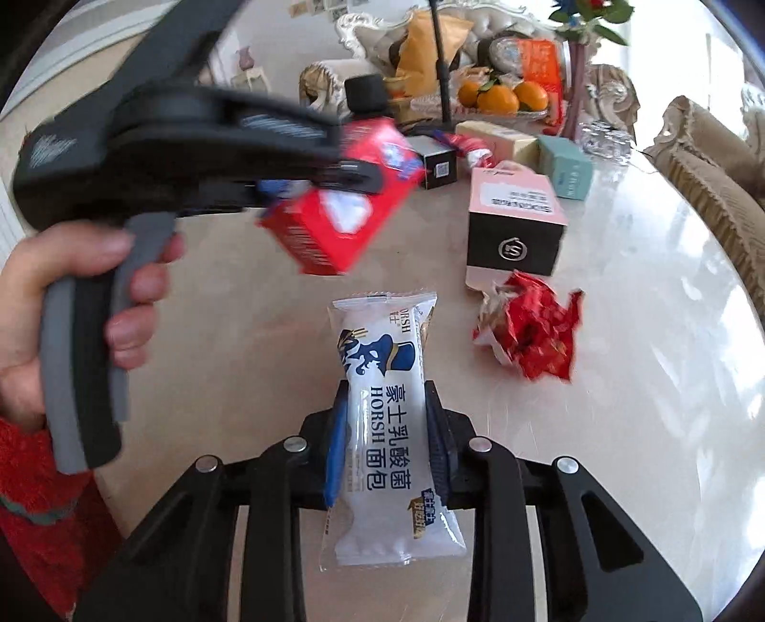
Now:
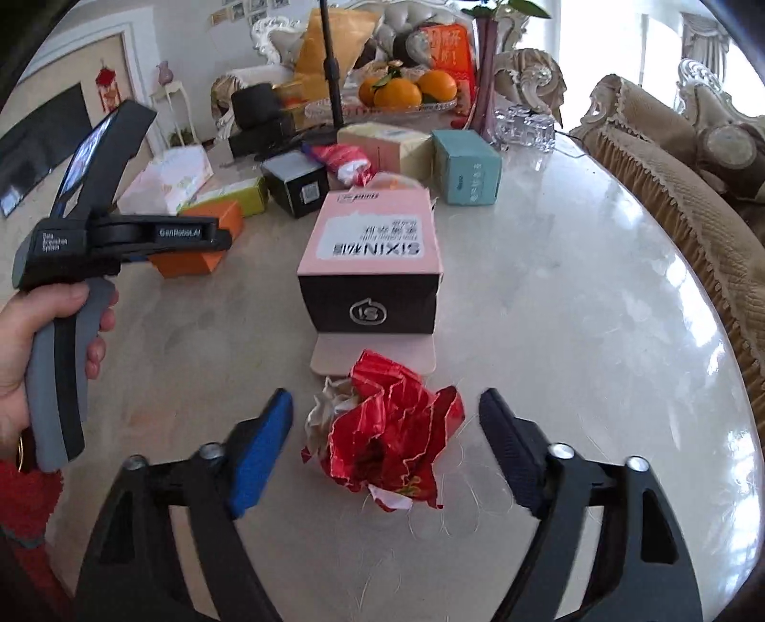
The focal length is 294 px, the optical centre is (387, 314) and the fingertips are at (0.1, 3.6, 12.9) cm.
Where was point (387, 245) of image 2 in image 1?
[529, 204]
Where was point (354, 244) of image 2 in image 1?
[506, 200]
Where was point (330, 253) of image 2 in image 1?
[490, 203]
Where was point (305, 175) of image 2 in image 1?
[440, 154]
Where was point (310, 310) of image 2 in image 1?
[470, 242]
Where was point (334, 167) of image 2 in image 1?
[465, 151]
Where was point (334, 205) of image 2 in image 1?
[483, 175]
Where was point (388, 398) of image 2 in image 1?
[540, 293]
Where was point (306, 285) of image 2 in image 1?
[473, 221]
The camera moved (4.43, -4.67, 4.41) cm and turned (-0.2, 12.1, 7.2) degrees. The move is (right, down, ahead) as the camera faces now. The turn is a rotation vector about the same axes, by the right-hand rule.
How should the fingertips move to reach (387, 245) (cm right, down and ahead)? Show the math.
Same point in image 1: (529, 204)
Lens distortion: too large to triangulate
Depth by eye ~ 12.9 cm
Right of the camera = (x - centre x) * depth / focal length = (387 - 387) * 12.9 / 294 = 0.0 cm
Down from the camera = (y - centre y) * depth / focal length = (245 - 314) * 12.9 / 294 = -3.0 cm
Offset = (right, down, depth) - fingertips = (0.0, -3.0, 12.9) - (0.1, 3.6, 12.9) = (-0.1, -6.6, 0.0) cm
Between the fingers? no
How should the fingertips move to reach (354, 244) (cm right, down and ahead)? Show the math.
Same point in image 1: (506, 200)
Lens distortion: too large to triangulate
Depth by eye ~ 13.0 cm
Right of the camera = (x - centre x) * depth / focal length = (354 - 387) * 13.0 / 294 = -1.5 cm
Down from the camera = (y - centre y) * depth / focal length = (244 - 314) * 13.0 / 294 = -3.1 cm
Offset = (right, down, depth) - fingertips = (-1.5, -3.1, 13.0) - (0.1, 3.6, 12.9) = (-1.6, -6.7, 0.1) cm
Between the fingers? no
